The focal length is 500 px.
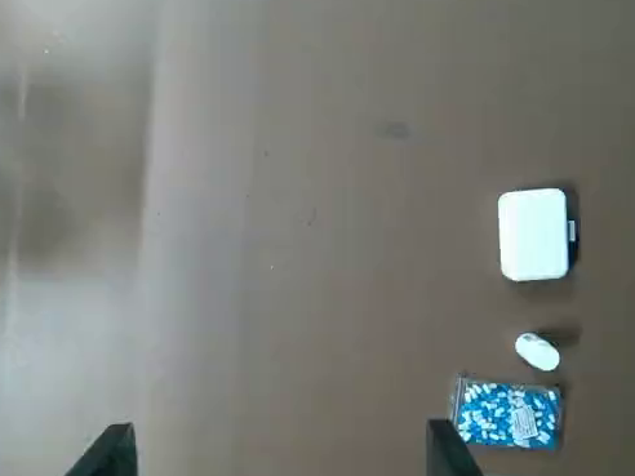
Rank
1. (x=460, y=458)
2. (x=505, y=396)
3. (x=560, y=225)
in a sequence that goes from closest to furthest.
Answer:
1. (x=460, y=458)
2. (x=560, y=225)
3. (x=505, y=396)

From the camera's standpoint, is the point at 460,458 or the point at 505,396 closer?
the point at 460,458

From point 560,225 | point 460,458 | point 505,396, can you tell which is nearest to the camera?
point 460,458

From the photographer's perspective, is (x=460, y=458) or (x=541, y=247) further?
(x=541, y=247)

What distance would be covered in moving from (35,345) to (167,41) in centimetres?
42.4

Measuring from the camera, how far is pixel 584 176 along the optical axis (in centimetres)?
62.8

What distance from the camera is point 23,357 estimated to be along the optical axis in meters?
0.642

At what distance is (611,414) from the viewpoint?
0.647m

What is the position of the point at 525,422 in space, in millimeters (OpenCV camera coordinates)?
(268, 238, 637)

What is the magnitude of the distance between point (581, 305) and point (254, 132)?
1.540ft

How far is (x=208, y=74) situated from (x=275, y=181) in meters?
0.155

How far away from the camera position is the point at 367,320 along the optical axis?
639mm

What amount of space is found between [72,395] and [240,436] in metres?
0.227

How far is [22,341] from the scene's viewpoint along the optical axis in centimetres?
64.0

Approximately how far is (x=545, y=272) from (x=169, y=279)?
0.464 meters

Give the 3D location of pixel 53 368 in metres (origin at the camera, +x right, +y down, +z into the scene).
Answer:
(-0.346, 0.171, 0.643)

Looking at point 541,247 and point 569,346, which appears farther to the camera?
point 569,346

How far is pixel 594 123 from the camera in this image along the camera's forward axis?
0.624 meters

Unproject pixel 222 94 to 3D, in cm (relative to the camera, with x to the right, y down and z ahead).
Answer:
(-11.7, -17.7, 62.1)

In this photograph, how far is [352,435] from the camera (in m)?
0.648

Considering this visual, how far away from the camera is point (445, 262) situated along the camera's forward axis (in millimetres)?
634

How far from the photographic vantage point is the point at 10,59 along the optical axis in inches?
24.33

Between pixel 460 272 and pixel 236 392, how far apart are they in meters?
0.327
